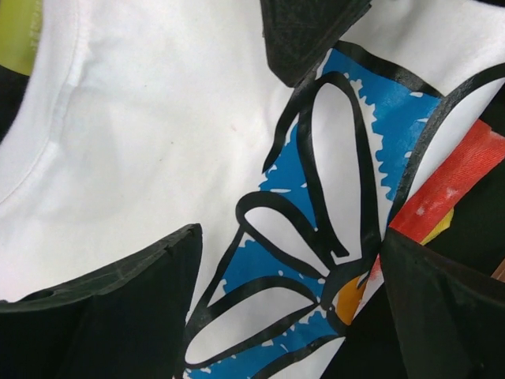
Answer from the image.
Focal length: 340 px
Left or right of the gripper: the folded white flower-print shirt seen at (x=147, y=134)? left
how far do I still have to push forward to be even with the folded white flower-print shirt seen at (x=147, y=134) 6cm
